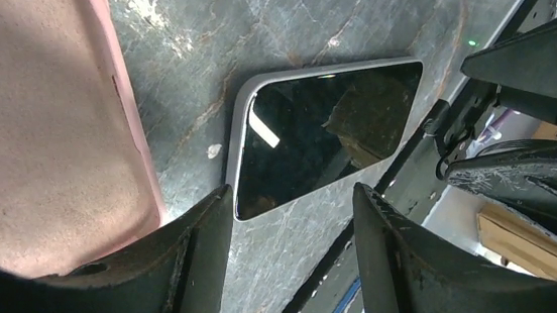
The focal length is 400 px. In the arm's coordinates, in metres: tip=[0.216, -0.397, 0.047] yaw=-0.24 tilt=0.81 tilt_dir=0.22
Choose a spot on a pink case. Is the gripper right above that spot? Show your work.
Pink case: pixel (49, 98)
Going straight down, the gripper lands at: (244, 158)
Error right in the image ≈ -0.061 m
Error up in the image ≈ 0.046 m
Image right, in the arm's axes = (cos(yaw), sin(yaw)) = (cos(-0.24), sin(-0.24)) = (0.971, -0.238)
Image up, in the arm's axes = (-sin(yaw), cos(yaw)) = (0.238, 0.971)
Move = error right · image right + error up · image up = -0.061 · (0.971, -0.238) + 0.046 · (0.238, 0.971) = (-0.048, 0.059) m
New position = tip + move = (0.216, -0.397) + (-0.048, 0.059) = (0.168, -0.338) m
Distance to move = √((-0.048)² + 0.059²) = 0.076 m
Lined up (within 0.02 m)? 0.076 ≥ 0.02, so no
